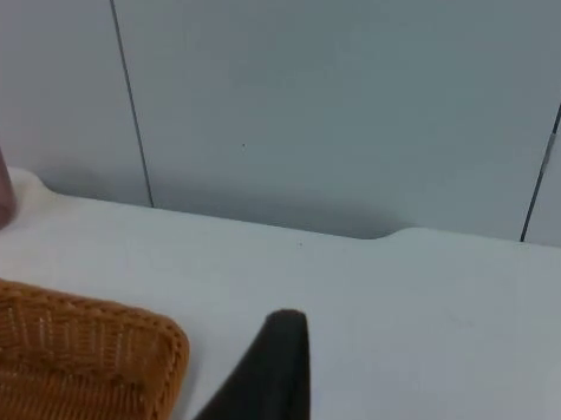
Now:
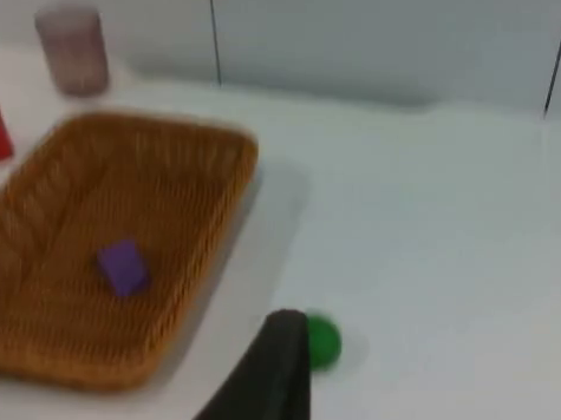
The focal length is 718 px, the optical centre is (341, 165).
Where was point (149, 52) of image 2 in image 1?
[67, 167]
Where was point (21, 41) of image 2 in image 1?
out of view
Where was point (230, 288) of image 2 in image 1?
out of view
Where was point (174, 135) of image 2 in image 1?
[81, 322]
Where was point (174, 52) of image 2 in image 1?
[96, 168]
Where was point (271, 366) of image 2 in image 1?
on the gripper
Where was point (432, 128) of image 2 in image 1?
[393, 268]
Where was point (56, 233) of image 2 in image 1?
out of view
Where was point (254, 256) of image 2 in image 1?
out of view
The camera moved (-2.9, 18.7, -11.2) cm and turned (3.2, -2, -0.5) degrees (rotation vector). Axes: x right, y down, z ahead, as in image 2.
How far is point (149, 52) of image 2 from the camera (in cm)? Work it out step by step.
Match in image 1: (67, 167)
Lens distortion: small
With the camera's turn undone = (67, 167) rotated by (-3.2, 2, 0.5) degrees = (95, 205)
Disparity in y = 205 - 52 = 153 px
Pixels from centre = 205 - 165 = 40 px
Depth = (focal length · move down - pixels from centre · move ahead) / disparity = (718 · 18.7 - 40 · (-11.2)) / 153 = (13426.6 - (-448)) / 153 = 13874.6 / 153 = 90.7 cm
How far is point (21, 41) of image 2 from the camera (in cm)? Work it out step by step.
Match in image 1: out of view, so can't triangulate
Depth ≈ 93.9 cm
